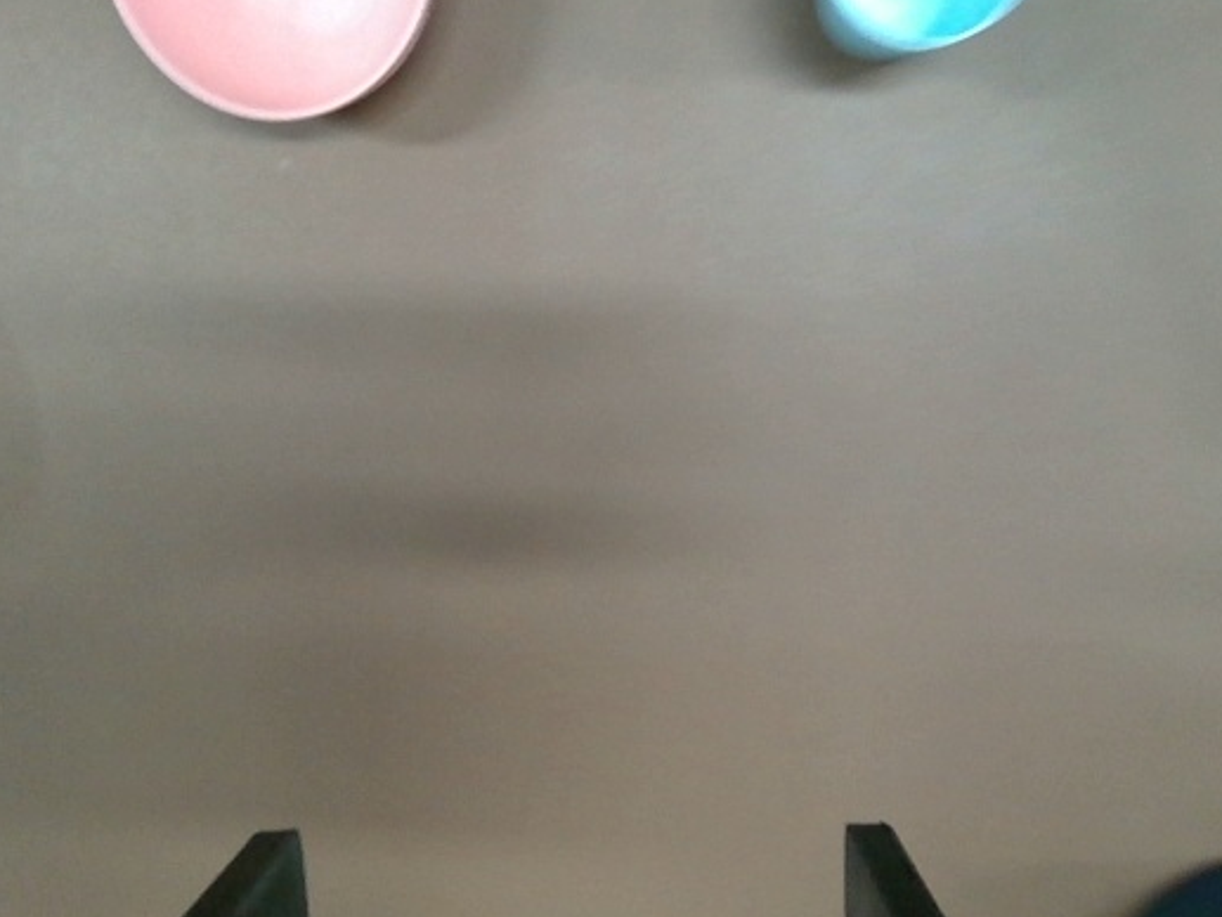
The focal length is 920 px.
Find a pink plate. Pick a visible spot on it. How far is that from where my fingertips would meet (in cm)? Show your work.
Where the fingertips would meet: at (579, 837), depth: about 16.4 cm
Pink plate: at (273, 27), depth: about 40.1 cm
Forward = object depth - fingertip depth = 40.1 - 16.4 = 23.7 cm
Right of the fingertips: about -15.1 cm
Down from the fingertips: about -27.1 cm
Straight-line distance = sqrt(forward^2 + right^2 + down^2) = sqrt(23.7^2 + (-15.1)^2 + (-27.1)^2) = 39.0 cm
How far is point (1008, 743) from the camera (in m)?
0.486
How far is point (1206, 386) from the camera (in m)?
0.429
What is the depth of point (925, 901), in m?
0.121
